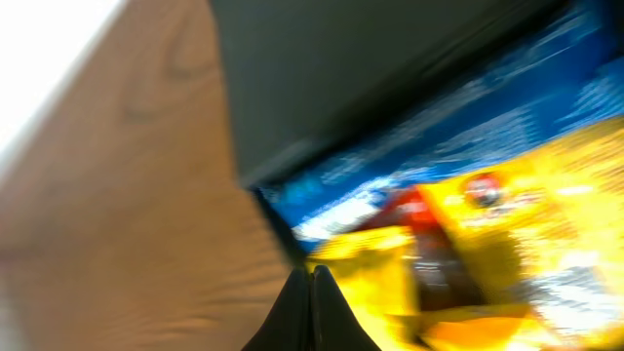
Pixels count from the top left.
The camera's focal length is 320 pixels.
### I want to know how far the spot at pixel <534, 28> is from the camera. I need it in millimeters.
130

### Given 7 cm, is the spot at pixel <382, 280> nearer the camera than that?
No.

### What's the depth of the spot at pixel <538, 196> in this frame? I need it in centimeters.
14.7

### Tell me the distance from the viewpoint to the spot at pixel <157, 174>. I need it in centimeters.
34.1

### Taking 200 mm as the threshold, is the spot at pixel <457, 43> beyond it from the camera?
No.

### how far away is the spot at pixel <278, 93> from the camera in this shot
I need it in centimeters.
19.5

